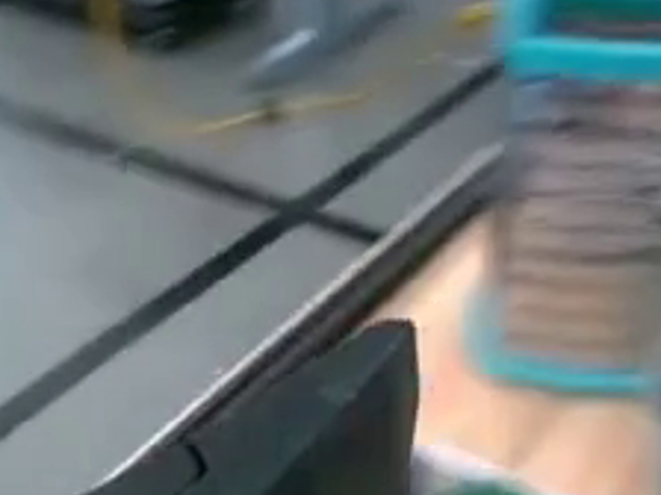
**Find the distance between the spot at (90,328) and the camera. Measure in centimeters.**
204.1cm.

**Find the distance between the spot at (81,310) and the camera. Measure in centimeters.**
209.1cm.

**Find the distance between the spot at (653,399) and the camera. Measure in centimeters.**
38.1cm.

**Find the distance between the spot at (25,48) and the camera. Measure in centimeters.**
323.2cm.

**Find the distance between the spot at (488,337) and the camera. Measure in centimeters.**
52.5cm.

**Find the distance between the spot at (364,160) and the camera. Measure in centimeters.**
249.3cm.

